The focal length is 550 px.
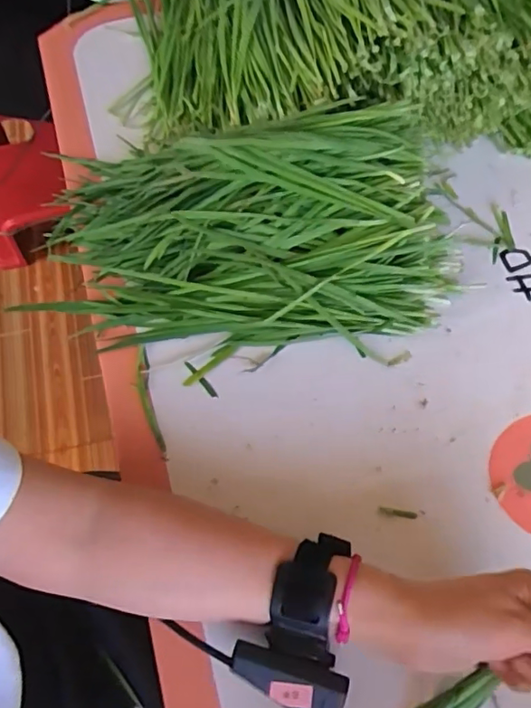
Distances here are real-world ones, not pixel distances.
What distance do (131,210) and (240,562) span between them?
30.4cm

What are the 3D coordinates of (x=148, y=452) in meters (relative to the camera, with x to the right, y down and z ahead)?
(-0.088, 0.074, 0.412)

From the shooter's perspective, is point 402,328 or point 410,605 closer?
point 410,605

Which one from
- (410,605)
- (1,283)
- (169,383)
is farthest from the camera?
(1,283)

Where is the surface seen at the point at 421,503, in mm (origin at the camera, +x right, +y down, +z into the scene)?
(112, 108, 396)

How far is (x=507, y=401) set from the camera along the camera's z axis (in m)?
0.427

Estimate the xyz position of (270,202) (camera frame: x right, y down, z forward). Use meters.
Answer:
(0.004, -0.121, 0.442)

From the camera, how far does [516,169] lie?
1.719 ft

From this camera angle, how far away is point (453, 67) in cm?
47.1

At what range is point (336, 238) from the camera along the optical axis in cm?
44.1

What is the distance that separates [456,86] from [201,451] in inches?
15.28

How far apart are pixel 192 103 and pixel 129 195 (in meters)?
0.118

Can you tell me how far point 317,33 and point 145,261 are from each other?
253 millimetres

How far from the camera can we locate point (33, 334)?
1.271 m

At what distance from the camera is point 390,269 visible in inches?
16.91

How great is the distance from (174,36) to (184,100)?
4.21 inches

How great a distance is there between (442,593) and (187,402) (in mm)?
223

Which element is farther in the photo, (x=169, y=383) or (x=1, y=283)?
(x=1, y=283)

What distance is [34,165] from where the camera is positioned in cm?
107.2

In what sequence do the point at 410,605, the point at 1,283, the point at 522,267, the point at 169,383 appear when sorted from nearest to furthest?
the point at 410,605 < the point at 169,383 < the point at 522,267 < the point at 1,283

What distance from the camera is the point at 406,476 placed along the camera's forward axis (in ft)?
1.325

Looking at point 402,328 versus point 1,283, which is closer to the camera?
point 402,328

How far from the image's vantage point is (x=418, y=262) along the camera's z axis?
438 mm
